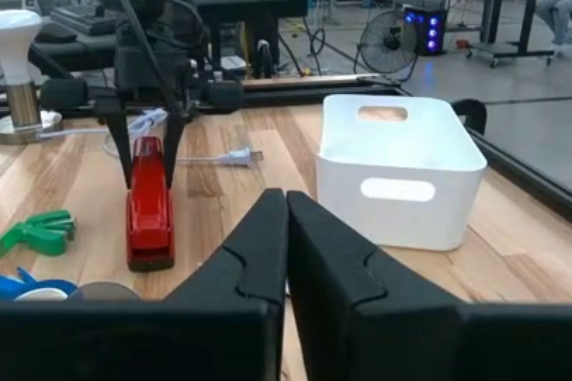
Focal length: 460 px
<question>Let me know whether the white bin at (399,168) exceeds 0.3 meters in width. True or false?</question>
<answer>False.</answer>
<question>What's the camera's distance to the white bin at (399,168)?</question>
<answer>The white bin at (399,168) sits about 377 millimeters away.</answer>
